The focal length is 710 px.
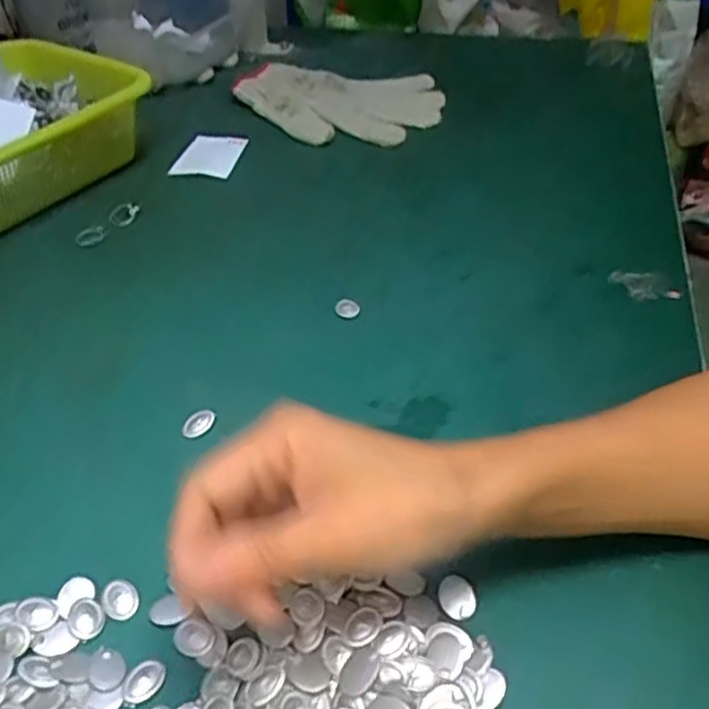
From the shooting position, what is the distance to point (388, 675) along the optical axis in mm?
275

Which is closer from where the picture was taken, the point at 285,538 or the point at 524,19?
the point at 285,538

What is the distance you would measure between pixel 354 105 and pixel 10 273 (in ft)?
1.206

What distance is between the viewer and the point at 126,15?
841 millimetres

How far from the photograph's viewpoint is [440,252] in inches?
20.80

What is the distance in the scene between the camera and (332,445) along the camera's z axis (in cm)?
24.2

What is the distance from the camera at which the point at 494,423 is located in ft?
1.320

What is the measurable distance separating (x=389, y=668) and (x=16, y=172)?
458mm

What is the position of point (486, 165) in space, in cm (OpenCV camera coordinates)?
(13.3, -19.1, 71.5)

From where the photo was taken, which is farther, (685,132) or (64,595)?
(685,132)

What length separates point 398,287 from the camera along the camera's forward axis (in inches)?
19.60

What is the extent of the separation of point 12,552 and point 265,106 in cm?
51.5

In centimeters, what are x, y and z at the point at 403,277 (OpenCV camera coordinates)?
(3.5, -5.6, 51.0)

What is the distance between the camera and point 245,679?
28.2 cm

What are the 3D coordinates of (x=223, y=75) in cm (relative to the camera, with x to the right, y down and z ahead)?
(-15.1, -32.1, 81.3)

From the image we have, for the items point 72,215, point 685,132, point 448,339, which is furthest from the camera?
point 685,132

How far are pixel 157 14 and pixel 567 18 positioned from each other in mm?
1694

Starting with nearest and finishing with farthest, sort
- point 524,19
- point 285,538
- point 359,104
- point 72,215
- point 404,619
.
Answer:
1. point 285,538
2. point 404,619
3. point 72,215
4. point 359,104
5. point 524,19

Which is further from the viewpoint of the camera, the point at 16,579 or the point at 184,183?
the point at 184,183

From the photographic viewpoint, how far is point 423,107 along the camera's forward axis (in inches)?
28.08

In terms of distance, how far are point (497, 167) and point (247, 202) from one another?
26.9 cm

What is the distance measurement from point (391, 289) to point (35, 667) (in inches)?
12.40

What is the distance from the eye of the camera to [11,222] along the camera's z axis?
539 mm
